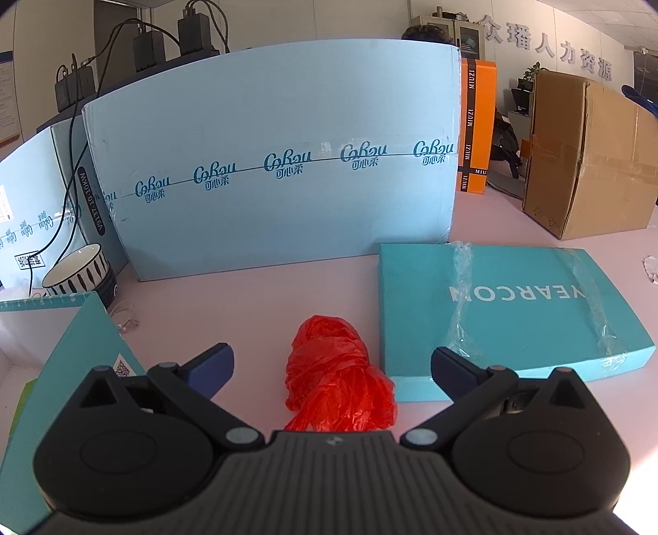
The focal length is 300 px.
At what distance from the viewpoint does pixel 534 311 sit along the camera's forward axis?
0.824ft

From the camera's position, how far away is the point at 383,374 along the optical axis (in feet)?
0.657

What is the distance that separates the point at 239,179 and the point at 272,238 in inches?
3.46

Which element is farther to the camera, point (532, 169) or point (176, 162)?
point (532, 169)

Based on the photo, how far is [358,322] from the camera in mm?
312

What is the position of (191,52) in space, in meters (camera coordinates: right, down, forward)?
(-0.199, -0.313, 0.316)

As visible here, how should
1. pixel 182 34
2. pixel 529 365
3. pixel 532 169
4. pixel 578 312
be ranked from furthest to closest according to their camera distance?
pixel 532 169 → pixel 182 34 → pixel 578 312 → pixel 529 365

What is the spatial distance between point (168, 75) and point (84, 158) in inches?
8.08

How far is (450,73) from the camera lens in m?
0.278

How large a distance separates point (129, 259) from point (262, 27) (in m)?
3.904

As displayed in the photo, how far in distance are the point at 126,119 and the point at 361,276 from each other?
35.3 cm

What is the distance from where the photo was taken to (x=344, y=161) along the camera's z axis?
1.092 ft

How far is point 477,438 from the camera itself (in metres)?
0.051

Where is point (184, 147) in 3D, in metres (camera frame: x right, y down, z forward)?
(-0.169, -0.143, 0.301)

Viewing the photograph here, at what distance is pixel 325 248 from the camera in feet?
1.310

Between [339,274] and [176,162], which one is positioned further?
[339,274]

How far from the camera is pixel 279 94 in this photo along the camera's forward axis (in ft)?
0.925
